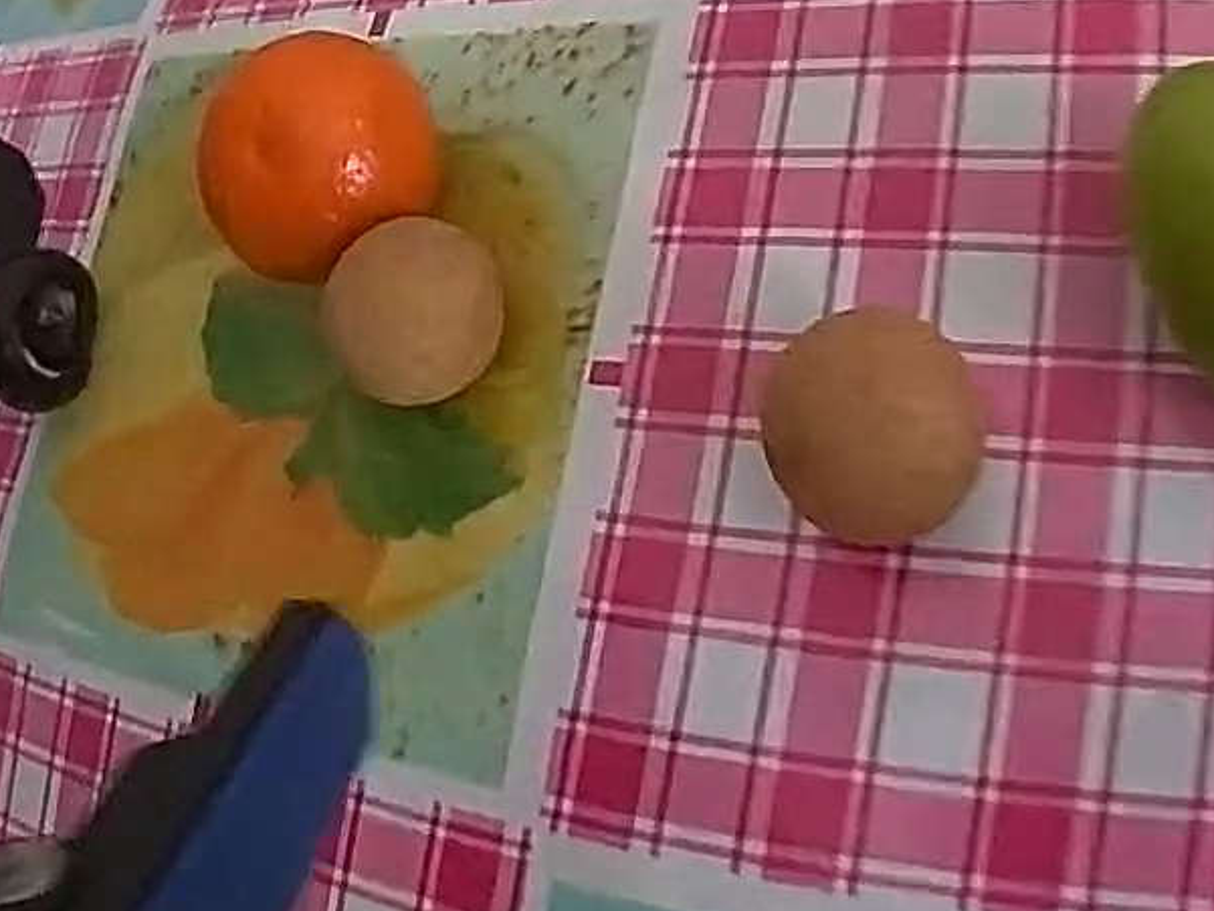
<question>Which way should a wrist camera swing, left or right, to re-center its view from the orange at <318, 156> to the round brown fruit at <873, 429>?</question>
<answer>Right.</answer>
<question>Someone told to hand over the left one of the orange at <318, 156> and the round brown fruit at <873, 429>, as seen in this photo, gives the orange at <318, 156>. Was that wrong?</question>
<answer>No.</answer>
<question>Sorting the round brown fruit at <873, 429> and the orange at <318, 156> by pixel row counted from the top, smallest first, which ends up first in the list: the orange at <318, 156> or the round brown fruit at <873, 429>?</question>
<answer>The orange.</answer>
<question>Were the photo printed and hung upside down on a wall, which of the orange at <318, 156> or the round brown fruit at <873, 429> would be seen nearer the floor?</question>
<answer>The orange.</answer>
